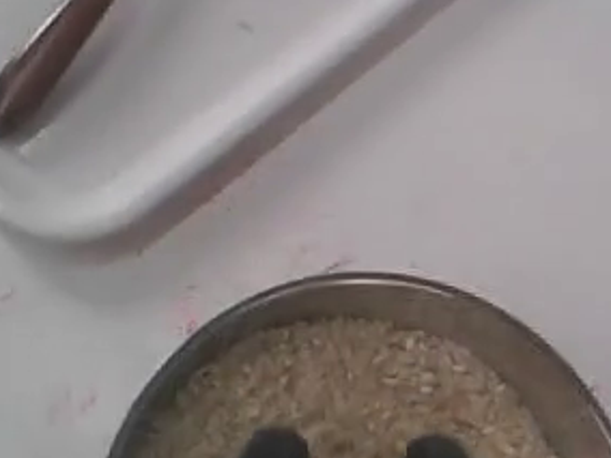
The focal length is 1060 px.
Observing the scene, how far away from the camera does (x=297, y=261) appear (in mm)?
348

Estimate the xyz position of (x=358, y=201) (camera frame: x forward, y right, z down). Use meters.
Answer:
(0.360, 0.018, -0.010)

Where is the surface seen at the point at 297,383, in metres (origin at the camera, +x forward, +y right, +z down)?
(0.287, -0.002, 0.042)

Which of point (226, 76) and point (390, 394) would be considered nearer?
point (390, 394)

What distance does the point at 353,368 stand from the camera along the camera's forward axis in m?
0.291

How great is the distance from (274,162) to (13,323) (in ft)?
0.322

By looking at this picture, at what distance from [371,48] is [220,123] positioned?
2.46 inches

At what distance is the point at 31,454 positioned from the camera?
31.8 cm

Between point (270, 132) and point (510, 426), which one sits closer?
point (510, 426)

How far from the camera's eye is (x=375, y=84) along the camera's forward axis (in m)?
0.378

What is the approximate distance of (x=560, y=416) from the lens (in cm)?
28.9

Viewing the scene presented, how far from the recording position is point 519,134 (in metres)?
0.378

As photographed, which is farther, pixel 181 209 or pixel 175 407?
pixel 181 209

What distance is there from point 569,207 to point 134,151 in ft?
0.494

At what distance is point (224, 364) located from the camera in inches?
11.05

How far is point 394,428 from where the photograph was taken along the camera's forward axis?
289 millimetres

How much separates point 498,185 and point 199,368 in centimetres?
14.1

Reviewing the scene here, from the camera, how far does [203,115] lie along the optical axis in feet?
1.190

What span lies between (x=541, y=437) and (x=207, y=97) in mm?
161

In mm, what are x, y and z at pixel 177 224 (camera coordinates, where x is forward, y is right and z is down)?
(348, -41, -1)

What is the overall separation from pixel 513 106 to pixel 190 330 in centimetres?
14.3
